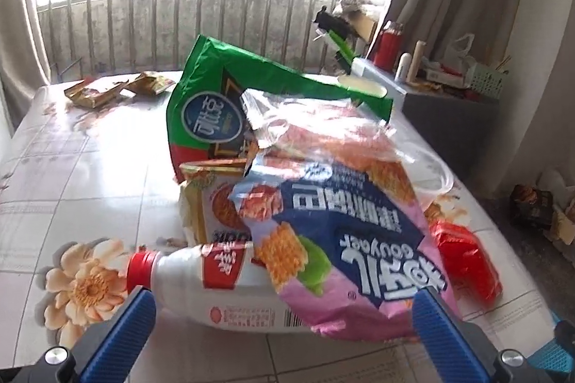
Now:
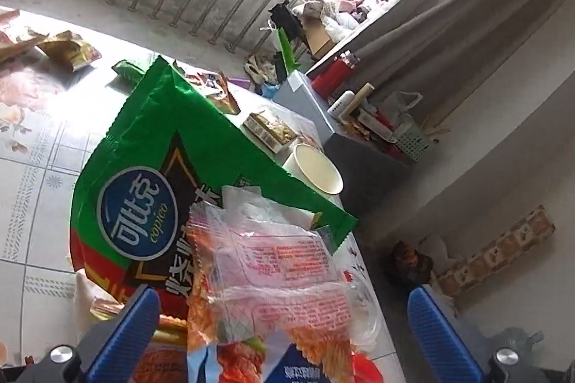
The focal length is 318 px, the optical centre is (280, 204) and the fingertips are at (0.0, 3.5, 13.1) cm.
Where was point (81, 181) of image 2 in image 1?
[168, 109]
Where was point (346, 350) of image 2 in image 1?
[400, 176]
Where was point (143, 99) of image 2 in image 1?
[197, 57]
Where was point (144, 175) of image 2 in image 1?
[210, 97]
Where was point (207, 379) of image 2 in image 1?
[253, 166]
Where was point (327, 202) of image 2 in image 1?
[364, 94]
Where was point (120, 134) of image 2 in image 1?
[188, 77]
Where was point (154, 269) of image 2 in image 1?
[228, 147]
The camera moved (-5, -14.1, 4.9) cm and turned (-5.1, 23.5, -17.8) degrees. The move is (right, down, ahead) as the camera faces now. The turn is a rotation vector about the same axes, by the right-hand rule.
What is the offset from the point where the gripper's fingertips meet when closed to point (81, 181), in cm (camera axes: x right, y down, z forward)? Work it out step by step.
In image 1: (168, 109)
Lens distortion: too large to triangulate
Depth ≈ 15.8 cm
Right of the camera ≈ -11.5 cm
Down from the camera ≈ -1.3 cm
Offset = (right, down, depth) - fingertips = (-11.5, -1.3, 15.8) - (0.0, 3.5, 13.1) = (-11.5, -4.8, 2.7) cm
Between the fingers? no
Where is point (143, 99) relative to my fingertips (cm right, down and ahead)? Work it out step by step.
In image 1: (197, 57)
Lens distortion: too large to triangulate
Depth ≈ 17.9 cm
Right of the camera ≈ -8.6 cm
Down from the camera ≈ -6.6 cm
Offset = (right, down, depth) - fingertips = (-8.6, -6.6, 17.9) - (0.0, 3.5, 13.1) = (-8.6, -10.1, 4.8) cm
Between the fingers? no
